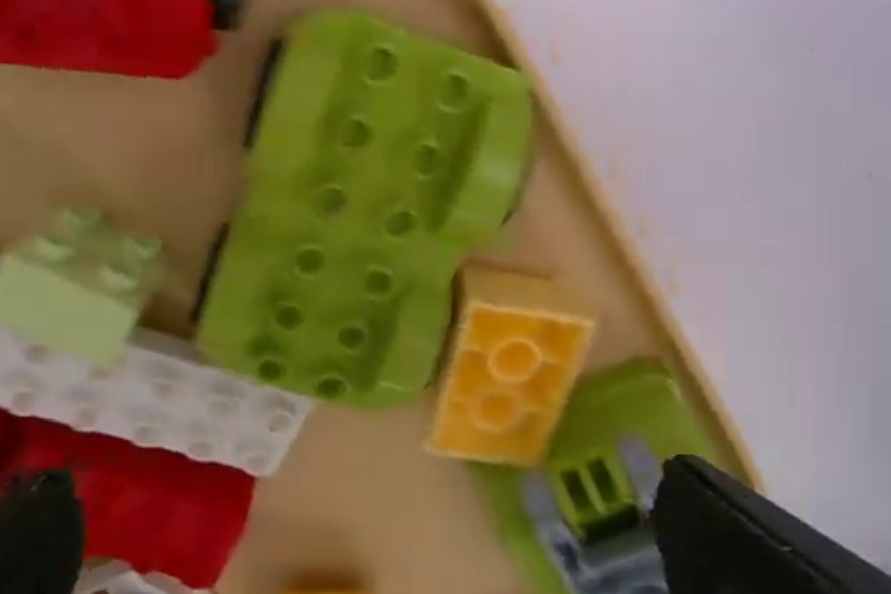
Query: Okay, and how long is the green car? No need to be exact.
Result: 9 cm
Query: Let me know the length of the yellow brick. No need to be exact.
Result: 5 cm
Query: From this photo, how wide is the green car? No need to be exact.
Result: 5 cm
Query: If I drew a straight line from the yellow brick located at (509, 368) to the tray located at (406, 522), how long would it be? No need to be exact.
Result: 8 cm
